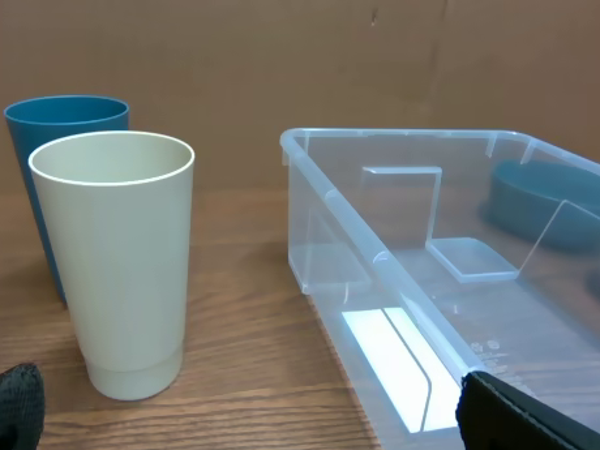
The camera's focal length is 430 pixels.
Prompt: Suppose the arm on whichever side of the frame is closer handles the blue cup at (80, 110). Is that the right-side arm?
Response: no

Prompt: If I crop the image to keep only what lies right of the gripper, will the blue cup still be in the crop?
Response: no

